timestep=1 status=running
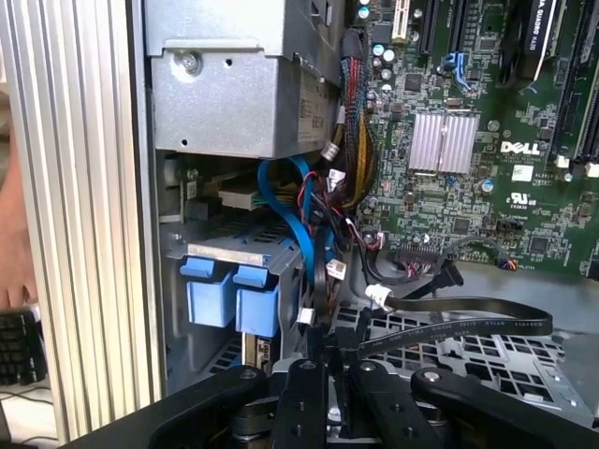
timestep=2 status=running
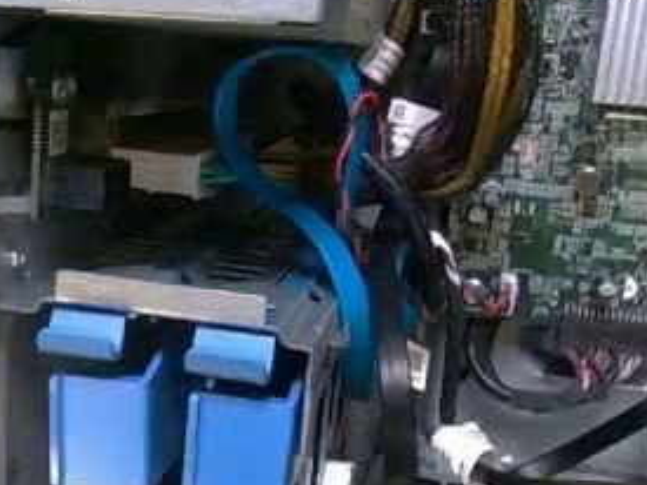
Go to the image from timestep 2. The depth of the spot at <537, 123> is 298 millimeters.
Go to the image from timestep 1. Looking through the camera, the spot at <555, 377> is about 257 millimeters away.
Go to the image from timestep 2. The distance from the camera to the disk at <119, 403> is 186 millimeters.
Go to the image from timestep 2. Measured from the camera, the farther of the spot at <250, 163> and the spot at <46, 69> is the spot at <250, 163>.
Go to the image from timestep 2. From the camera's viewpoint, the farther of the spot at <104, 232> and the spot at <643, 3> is the spot at <643, 3>.
